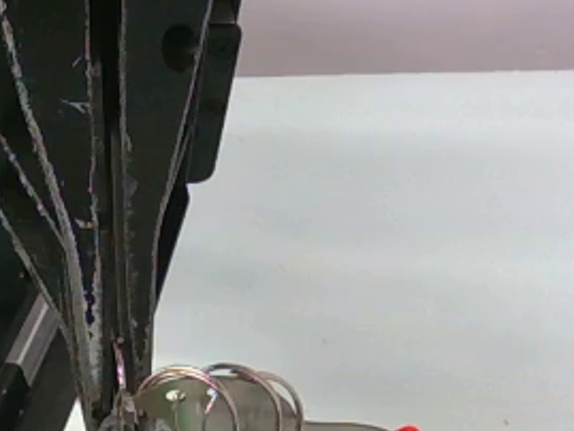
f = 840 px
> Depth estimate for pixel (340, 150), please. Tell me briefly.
Pixel (340, 150) is at a depth of 59.3 cm.
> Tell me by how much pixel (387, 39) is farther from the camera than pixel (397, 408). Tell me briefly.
Behind pixel (397, 408), at a greater camera distance, sits pixel (387, 39), by 28.5 cm.
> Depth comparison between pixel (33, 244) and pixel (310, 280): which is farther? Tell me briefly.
Between pixel (33, 244) and pixel (310, 280), the more distant from the lens is pixel (310, 280).
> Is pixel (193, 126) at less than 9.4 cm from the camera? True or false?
False
